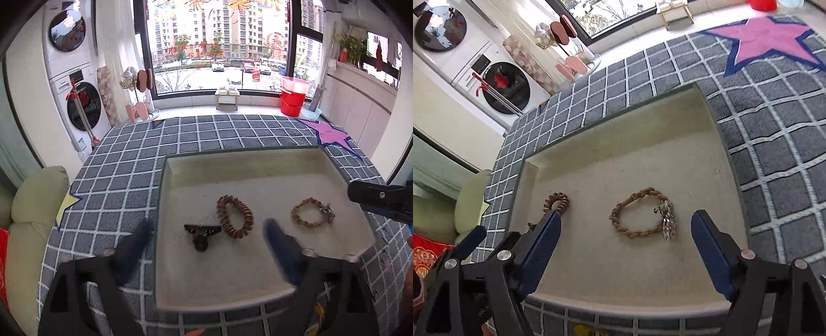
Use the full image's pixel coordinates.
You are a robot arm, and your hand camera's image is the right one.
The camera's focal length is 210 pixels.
Find the depth of the spot at pixel (597,225). A rough figure will do.
0.22 metres

Which of the silver charm at (668,224) and the cream tray at (617,139) is the camera farther from?
the cream tray

Could you tell me how far apart the cream tray at (617,139) and the pink star at (770,39) really are? A rough figure will do.
0.28 metres

